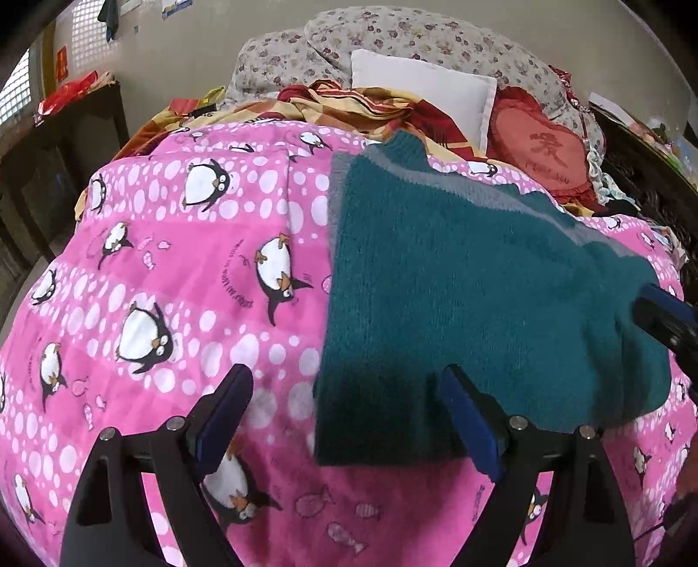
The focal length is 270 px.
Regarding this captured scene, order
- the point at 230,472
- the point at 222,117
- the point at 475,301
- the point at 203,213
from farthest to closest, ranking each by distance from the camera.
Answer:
the point at 222,117, the point at 203,213, the point at 475,301, the point at 230,472

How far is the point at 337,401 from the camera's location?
116mm

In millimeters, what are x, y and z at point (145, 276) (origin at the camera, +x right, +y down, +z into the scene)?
(-161, -13, 171)

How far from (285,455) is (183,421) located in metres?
0.07

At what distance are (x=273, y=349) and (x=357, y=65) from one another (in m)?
0.76

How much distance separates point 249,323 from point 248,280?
0.106ft

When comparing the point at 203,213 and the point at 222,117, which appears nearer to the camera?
the point at 203,213

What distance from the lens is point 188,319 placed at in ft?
0.51

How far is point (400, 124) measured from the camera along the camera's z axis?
1.632ft

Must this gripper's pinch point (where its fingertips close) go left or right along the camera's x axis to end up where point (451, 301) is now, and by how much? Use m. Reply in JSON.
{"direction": "right", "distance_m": 0.059}

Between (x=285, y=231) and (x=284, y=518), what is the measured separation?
0.590 ft

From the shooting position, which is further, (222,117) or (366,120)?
(366,120)

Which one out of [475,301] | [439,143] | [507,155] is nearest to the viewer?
[475,301]

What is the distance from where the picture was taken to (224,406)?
0.268ft

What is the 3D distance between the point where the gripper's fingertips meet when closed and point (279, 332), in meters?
0.05

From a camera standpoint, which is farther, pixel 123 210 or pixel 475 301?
pixel 123 210

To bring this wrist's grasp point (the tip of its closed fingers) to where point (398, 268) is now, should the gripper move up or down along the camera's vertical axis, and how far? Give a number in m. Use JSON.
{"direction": "up", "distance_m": 0.048}

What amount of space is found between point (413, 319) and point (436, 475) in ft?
0.29

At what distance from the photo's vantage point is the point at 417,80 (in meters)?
0.52

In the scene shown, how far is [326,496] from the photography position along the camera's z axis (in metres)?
0.10

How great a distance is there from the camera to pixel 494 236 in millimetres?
161

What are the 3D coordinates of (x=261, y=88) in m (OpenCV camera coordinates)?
(-0.262, -0.630, 0.618)

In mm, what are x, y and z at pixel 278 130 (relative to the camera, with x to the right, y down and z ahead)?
(-102, -241, 336)

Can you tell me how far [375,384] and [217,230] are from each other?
0.17m

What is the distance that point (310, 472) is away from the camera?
0.370 ft

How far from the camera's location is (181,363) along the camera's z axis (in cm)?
14.1

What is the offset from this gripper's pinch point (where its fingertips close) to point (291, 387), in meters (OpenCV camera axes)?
(-0.030, 0.017, 0.009)
